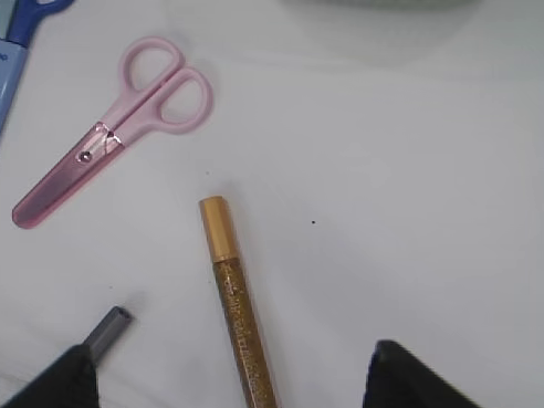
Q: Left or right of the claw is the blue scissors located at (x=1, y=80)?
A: left
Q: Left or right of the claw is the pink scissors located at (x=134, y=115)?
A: left
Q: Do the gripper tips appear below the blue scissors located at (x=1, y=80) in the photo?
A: yep
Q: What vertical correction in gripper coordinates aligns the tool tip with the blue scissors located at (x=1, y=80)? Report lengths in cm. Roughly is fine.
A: 3 centimeters up
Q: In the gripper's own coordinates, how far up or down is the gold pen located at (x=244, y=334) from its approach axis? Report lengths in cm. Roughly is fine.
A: 7 centimeters down
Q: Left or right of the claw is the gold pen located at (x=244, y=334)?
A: right
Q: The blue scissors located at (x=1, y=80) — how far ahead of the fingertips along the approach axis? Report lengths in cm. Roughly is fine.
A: about 20 centimeters
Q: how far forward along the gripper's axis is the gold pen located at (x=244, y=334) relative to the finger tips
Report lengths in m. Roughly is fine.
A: about 0.12 meters
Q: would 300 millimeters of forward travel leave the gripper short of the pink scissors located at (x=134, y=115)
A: nope
